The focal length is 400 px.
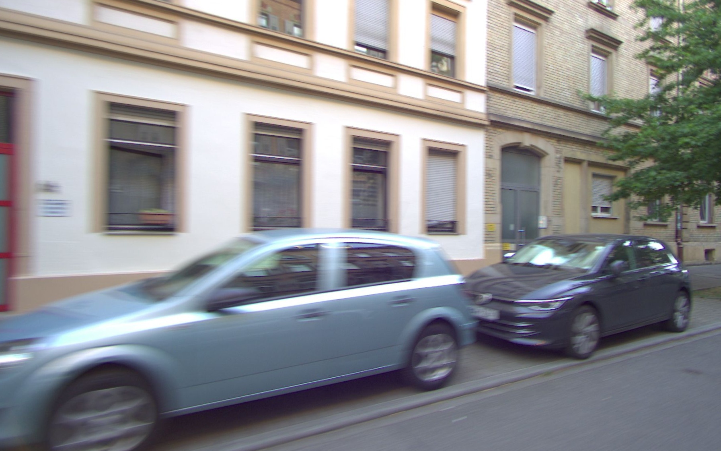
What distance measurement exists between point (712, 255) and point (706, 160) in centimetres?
1236

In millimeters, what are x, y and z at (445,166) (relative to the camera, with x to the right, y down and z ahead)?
(2233, -1482, 10274)

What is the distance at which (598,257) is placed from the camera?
5234mm

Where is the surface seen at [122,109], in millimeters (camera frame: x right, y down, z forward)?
(-4008, -1875, 6809)

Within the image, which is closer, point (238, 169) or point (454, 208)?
point (238, 169)

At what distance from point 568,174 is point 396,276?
11.4 meters

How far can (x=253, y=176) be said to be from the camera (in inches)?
334

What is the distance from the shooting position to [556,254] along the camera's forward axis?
583 centimetres

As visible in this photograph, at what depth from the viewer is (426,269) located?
3867 millimetres

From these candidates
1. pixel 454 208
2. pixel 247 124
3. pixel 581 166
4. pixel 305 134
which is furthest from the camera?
pixel 581 166

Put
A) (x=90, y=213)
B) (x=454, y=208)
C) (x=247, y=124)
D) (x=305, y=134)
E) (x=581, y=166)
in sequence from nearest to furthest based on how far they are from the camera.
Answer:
1. (x=90, y=213)
2. (x=247, y=124)
3. (x=305, y=134)
4. (x=454, y=208)
5. (x=581, y=166)

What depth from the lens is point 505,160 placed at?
37.4 ft

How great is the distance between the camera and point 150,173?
25.0 feet

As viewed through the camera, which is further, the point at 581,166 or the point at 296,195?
the point at 581,166

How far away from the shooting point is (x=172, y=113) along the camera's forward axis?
7159 mm

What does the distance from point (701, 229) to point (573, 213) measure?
8694 mm

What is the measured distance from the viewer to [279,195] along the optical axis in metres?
8.72

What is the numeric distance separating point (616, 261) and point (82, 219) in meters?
7.85

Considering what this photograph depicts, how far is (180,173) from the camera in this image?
7.11m

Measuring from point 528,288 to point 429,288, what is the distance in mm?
1747

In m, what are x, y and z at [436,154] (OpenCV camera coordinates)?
(1.95, -1.75, 10.10)

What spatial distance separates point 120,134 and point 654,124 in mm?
11412
